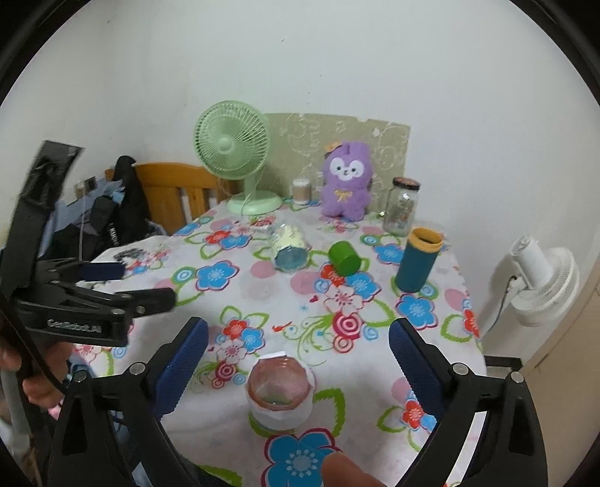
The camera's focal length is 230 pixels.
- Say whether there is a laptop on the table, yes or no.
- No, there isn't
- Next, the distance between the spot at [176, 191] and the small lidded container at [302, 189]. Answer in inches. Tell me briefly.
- 22.7 in
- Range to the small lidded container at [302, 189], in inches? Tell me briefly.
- 26.9 in from the camera.
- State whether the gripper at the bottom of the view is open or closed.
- The gripper is open.
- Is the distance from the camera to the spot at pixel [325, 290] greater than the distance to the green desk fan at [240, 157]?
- No.
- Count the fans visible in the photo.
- Two fans
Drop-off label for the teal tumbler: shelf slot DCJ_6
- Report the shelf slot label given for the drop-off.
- The drop-off label is shelf slot DCJ_6.
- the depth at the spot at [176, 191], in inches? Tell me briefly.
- Somewhere near 34.4 in.
